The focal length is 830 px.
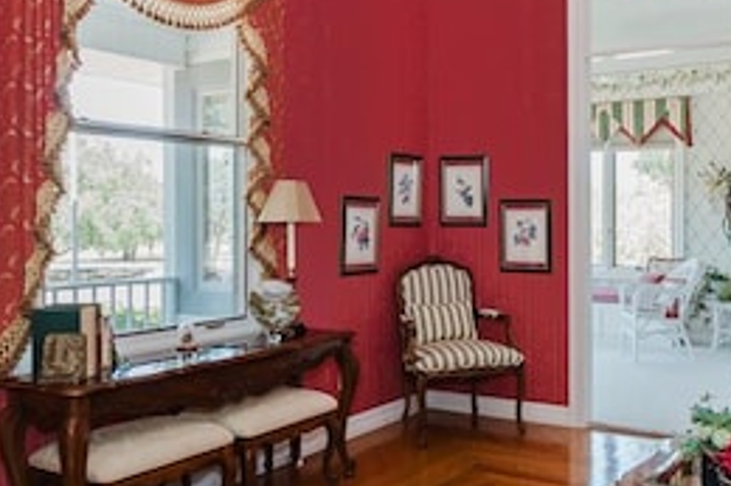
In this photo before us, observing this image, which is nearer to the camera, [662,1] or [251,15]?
[251,15]

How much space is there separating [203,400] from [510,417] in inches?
102

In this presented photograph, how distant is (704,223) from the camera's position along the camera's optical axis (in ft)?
30.9

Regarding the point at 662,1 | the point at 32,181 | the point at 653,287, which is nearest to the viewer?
the point at 32,181

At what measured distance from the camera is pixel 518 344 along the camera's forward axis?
569 centimetres

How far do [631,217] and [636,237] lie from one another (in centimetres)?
25

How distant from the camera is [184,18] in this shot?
416cm

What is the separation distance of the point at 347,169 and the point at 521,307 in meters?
1.53

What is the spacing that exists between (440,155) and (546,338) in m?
1.50

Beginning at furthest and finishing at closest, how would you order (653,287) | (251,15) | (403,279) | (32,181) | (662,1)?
(653,287) → (662,1) → (403,279) → (251,15) → (32,181)

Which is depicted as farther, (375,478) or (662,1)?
(662,1)

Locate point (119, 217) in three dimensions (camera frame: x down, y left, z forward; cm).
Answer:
(-13, 116, 422)

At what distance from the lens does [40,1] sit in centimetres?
360

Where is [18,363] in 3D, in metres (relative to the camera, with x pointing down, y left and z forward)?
(0.48, 1.38, 3.65)

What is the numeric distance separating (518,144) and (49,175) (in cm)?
306

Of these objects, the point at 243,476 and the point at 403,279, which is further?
the point at 403,279

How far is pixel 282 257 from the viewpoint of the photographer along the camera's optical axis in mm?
4794

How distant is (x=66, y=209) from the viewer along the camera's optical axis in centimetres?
397

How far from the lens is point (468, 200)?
5843 millimetres

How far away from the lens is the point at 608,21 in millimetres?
8102

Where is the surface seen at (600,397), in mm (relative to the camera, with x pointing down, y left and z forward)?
(1184, -1824, 6307)

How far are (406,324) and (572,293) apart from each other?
1.13 m

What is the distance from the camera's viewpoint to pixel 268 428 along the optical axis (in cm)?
398
